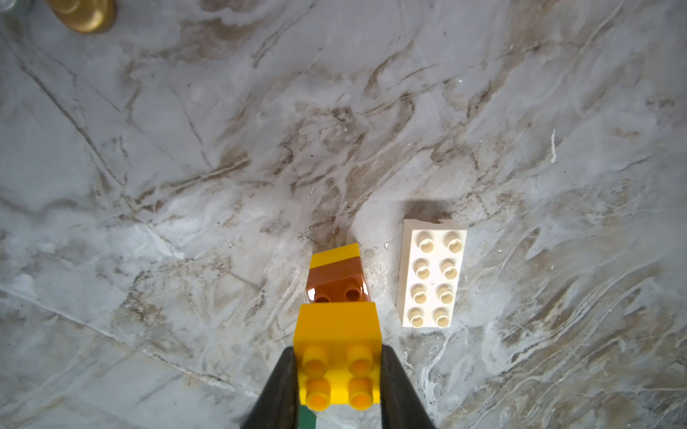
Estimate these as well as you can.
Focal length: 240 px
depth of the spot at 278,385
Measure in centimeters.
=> Roughly 7.3 centimeters.
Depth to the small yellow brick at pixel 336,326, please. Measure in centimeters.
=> That's 9.0 centimeters.
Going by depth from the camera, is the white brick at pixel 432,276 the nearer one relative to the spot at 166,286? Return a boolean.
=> true
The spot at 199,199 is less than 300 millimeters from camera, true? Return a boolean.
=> true
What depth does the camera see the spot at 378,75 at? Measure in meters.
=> Estimated at 0.130 meters.
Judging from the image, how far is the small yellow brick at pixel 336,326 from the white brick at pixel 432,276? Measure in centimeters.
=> About 8.0 centimeters apart.
